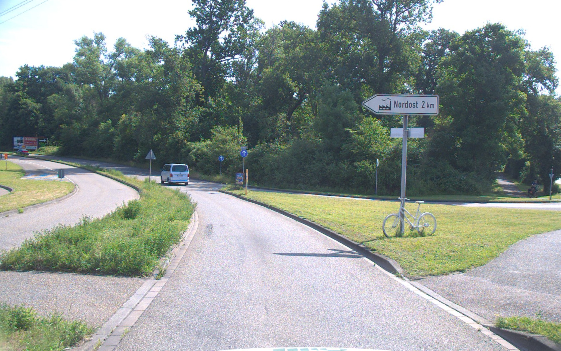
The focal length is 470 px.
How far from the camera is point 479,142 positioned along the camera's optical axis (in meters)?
43.5

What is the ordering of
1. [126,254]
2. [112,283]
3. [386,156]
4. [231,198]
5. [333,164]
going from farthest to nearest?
[333,164] → [386,156] → [231,198] → [126,254] → [112,283]

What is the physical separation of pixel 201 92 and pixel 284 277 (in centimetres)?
6613

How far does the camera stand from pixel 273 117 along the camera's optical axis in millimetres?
69028

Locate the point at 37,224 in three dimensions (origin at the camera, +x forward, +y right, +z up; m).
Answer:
(14.59, -7.65, -1.53)

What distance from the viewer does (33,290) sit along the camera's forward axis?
20.8ft

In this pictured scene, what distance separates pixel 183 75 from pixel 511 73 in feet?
136

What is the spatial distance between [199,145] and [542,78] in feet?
136

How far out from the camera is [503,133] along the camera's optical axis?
44.3m

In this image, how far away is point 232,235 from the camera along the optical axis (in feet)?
44.5

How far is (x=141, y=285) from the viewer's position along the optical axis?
6894 millimetres

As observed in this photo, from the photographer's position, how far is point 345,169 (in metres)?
42.7

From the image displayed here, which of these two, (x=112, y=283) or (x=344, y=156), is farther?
(x=344, y=156)

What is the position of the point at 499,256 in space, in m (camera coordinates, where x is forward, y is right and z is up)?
(9.60, 4.36, -1.62)

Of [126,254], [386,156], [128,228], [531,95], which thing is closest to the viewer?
[126,254]

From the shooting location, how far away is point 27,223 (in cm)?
1526

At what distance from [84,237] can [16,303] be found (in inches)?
133

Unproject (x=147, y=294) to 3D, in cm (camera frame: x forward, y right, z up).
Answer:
(653, -191, -161)

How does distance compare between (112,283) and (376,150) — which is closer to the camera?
(112,283)

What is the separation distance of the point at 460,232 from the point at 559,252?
3.28 metres

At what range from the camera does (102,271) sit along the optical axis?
6.94 m

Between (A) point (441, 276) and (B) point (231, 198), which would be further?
(B) point (231, 198)

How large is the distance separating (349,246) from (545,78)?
48726mm
